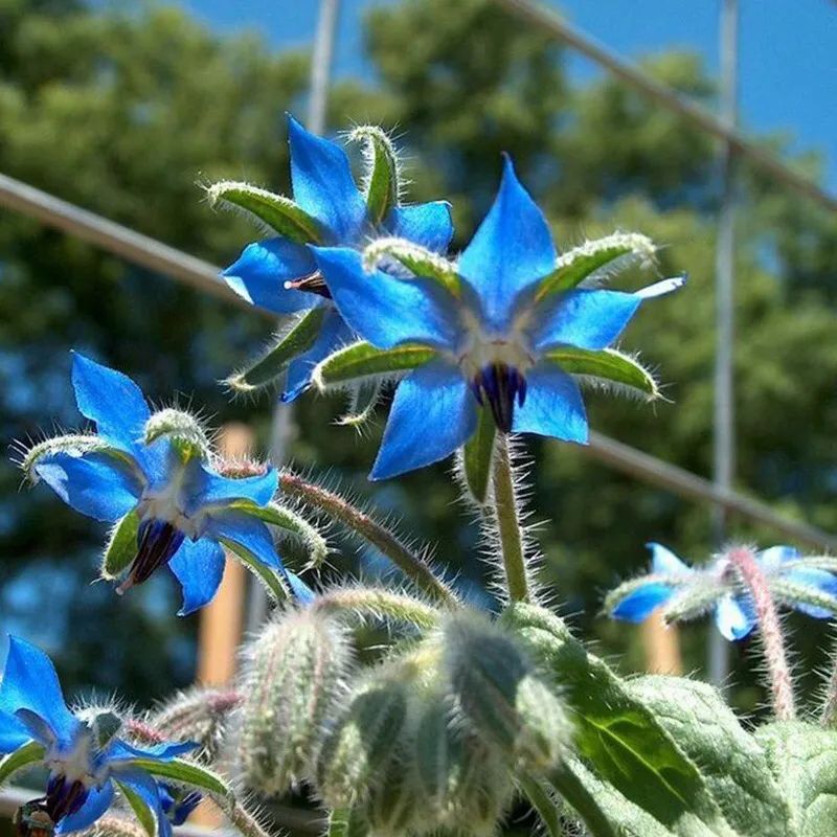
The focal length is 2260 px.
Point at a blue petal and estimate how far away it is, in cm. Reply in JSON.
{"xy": [507, 251], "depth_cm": 16.4}
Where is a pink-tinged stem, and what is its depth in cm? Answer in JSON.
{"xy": [767, 631], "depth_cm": 19.7}
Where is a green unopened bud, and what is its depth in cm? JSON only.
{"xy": [289, 696], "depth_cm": 14.9}
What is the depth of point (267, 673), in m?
0.151
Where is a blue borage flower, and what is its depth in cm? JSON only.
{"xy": [481, 334], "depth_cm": 16.5}
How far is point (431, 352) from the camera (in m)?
0.168
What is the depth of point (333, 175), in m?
0.182
